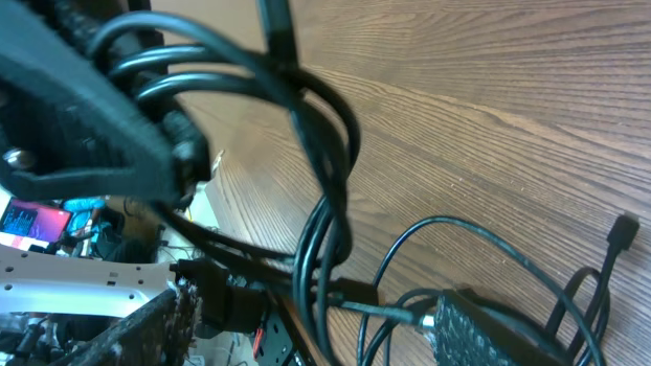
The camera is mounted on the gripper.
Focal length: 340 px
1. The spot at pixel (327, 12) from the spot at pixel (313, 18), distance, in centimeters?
5.7 centimeters
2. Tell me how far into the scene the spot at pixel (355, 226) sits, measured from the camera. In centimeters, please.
46.0 centimeters
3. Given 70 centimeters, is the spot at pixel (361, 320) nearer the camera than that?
yes
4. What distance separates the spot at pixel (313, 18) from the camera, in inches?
33.0 inches
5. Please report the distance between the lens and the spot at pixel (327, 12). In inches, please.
31.2 inches
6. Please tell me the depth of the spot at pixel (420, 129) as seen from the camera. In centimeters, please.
43.9 centimeters
